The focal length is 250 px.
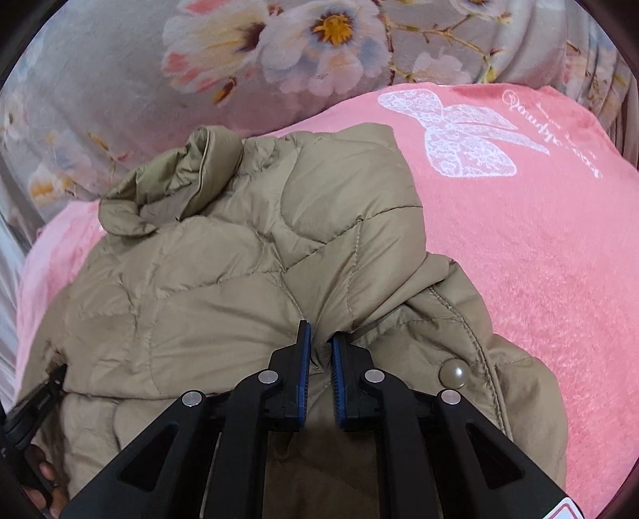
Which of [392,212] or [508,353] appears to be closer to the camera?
[508,353]

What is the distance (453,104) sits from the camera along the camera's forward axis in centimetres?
29.6

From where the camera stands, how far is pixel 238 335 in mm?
116

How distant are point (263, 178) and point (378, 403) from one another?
0.571ft

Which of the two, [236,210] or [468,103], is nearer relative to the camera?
[236,210]

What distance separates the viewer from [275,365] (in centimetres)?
8.4

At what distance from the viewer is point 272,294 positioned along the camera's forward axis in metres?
0.127

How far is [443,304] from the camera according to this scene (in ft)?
0.326

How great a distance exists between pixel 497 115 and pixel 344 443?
0.486m

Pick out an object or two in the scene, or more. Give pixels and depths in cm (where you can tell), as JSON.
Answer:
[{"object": "grey floral cover", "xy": [279, 52]}, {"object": "blanket", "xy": [538, 248]}, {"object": "jacket", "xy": [224, 288], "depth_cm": 13.6}, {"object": "snap button", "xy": [453, 375], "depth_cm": 7.7}]

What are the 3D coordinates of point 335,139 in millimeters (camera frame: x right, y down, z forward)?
(11, -102, 178)

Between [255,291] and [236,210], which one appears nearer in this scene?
[255,291]

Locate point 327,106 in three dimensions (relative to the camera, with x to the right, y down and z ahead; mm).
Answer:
(11, -288, 374)

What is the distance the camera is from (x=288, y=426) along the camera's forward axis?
0.206 ft

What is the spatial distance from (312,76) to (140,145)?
1.102 ft

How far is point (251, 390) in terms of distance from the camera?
0.067 meters

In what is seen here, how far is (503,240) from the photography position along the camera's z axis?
14.1cm

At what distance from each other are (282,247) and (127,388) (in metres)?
0.133
